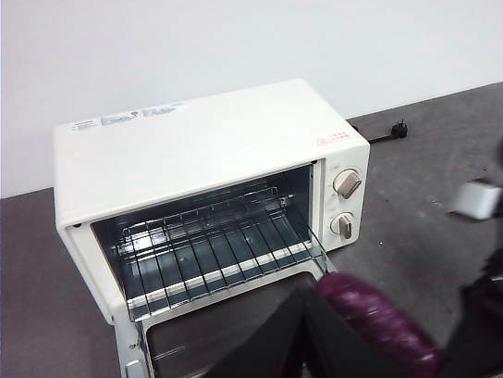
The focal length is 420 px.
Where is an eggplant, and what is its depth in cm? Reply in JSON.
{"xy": [379, 323], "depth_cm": 23.4}
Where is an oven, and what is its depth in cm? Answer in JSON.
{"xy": [185, 142], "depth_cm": 52.0}
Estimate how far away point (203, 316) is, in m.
0.577
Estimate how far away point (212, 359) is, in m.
0.531
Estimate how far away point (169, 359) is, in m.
0.532
